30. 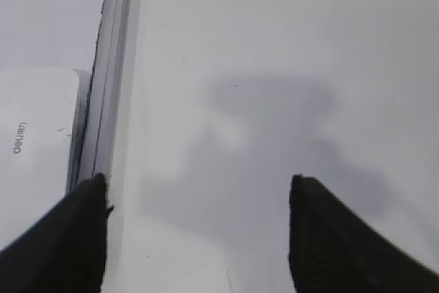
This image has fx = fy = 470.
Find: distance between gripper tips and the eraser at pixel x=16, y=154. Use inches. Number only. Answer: 7.9
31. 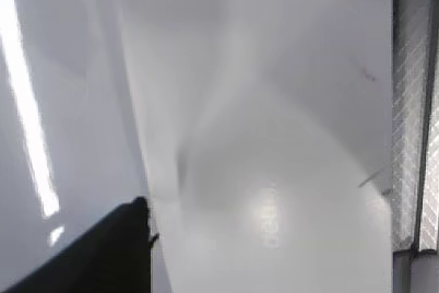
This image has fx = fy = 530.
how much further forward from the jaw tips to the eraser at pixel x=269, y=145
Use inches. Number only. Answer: 0.6
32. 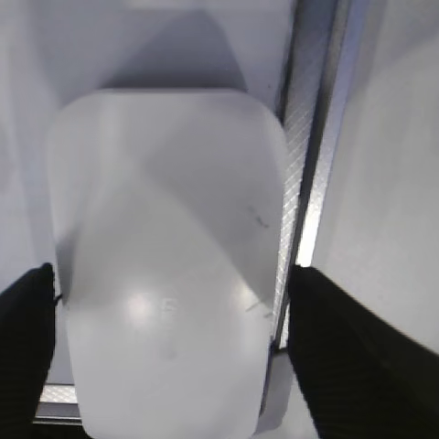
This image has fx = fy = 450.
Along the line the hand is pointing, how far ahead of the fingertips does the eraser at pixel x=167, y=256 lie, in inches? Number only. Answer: 0.3
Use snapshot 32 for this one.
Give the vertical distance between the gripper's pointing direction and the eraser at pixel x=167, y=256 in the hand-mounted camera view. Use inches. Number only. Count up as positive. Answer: 0.3
